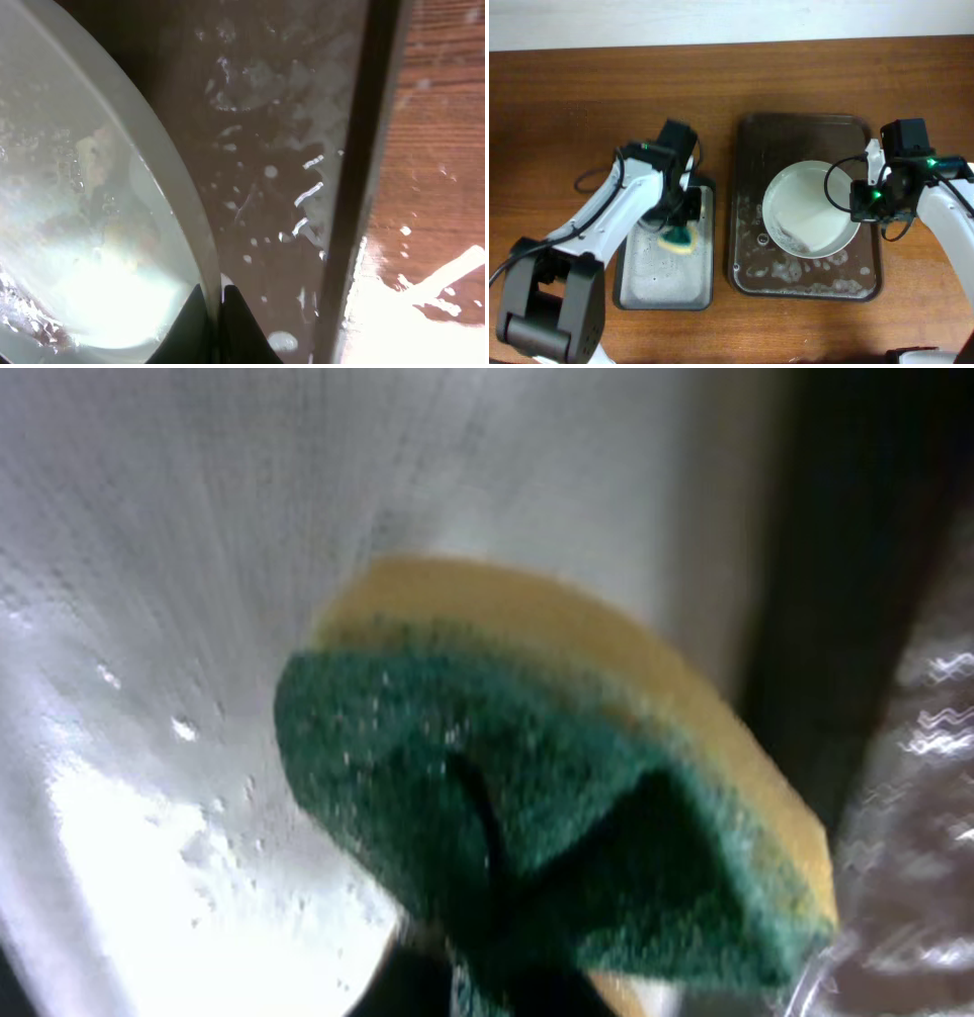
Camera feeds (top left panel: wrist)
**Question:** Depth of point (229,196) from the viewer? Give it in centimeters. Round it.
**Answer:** 19 cm.

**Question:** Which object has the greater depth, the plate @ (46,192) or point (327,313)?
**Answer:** Point (327,313).

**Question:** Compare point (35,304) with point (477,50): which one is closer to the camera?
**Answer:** Point (35,304).

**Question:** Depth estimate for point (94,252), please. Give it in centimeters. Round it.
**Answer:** 11 cm.

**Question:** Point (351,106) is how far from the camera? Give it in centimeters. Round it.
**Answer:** 17 cm.

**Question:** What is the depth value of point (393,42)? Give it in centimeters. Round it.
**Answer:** 16 cm.

